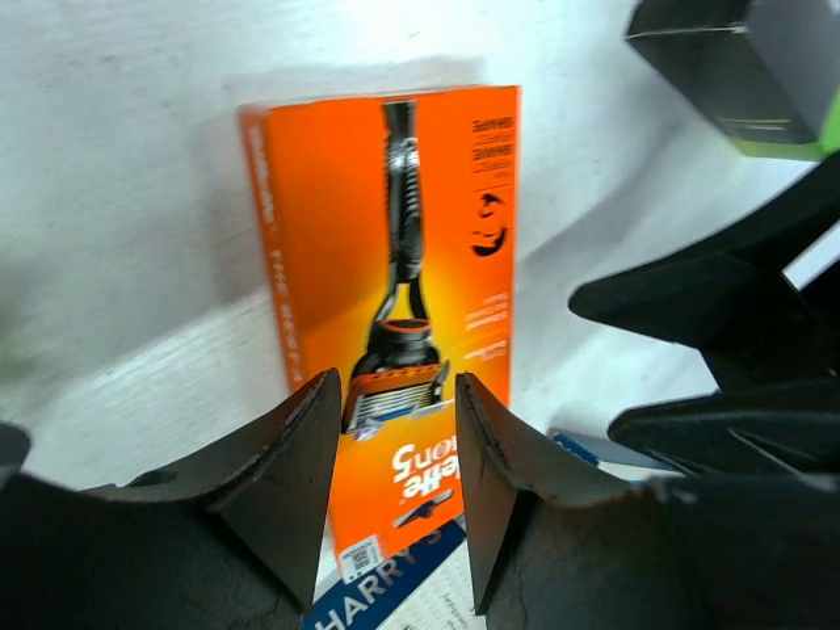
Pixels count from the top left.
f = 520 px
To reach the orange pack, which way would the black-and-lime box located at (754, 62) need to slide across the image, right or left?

Left.

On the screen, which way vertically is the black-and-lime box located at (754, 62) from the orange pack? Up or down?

Up.

